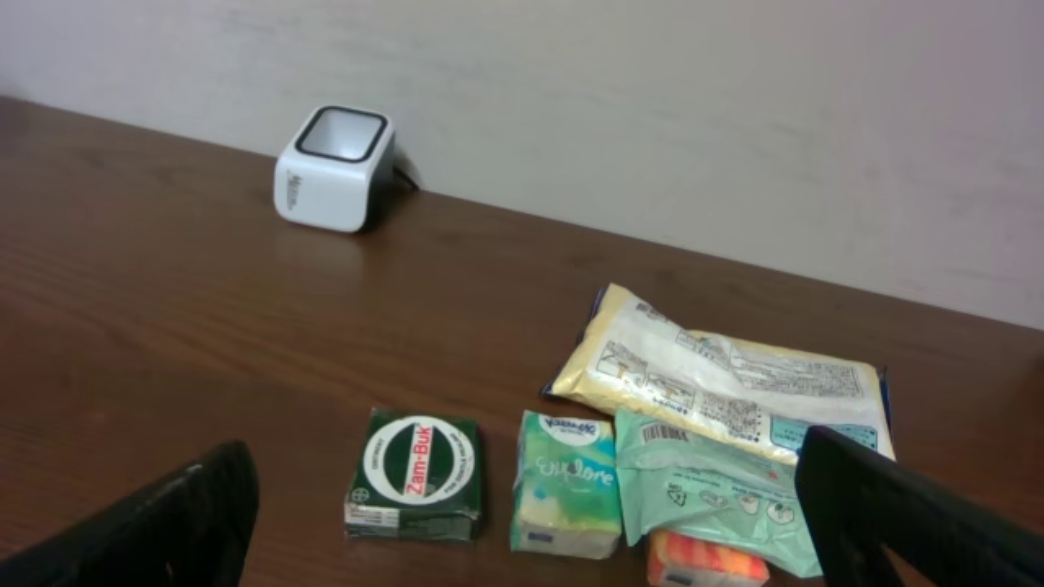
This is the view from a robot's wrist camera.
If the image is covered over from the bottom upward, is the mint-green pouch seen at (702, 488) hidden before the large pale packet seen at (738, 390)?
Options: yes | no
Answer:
yes
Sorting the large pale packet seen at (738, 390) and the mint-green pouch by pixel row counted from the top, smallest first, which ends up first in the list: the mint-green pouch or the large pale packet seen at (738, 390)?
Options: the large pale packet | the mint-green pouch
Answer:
the large pale packet
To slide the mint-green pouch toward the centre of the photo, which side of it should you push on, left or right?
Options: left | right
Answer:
right
